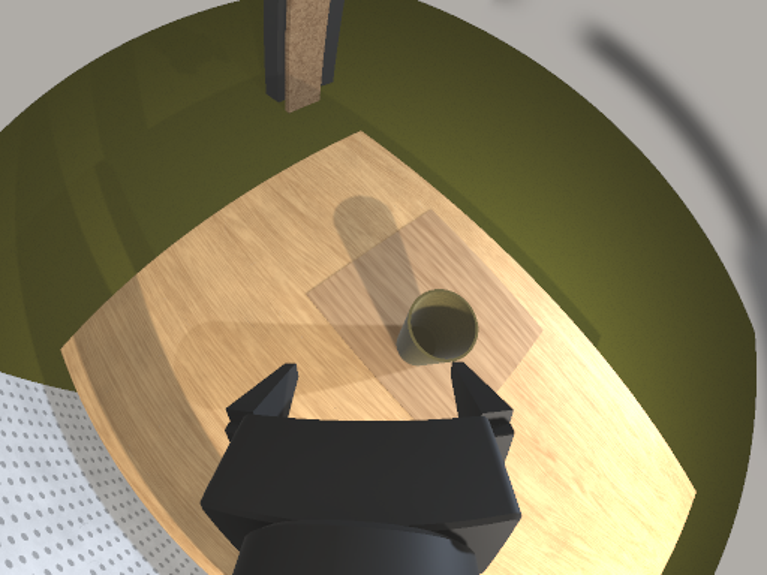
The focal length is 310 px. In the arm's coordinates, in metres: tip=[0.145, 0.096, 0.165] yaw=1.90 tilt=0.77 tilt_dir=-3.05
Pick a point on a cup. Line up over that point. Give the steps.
Cup: at (438, 328)
Spot straight below the gripper: (344, 393)
Offset right in the image ≈ 0.110 m
Offset up in the image ≈ 0.078 m
Image right, in the arm's axes = (cos(yaw), sin(yaw)) = (cos(1.90), sin(1.90)) = (-0.323, 0.946)
Image up, in the arm's axes = (-sin(yaw), cos(yaw)) = (-0.946, -0.323)
Move = offset right × image right + offset up × image up = 0.110 × (-0.323, 0.946) + 0.078 × (-0.946, -0.323) = (-0.109, 0.079) m
Target = tip + move = (0.145, 0.096) + (-0.109, 0.079) = (0.036, 0.175) m
Distance to move = √((-0.109)² + 0.079²) = 0.135 m
Lined up before moving (within 0.02 m)? 0.135 ≥ 0.02, so no
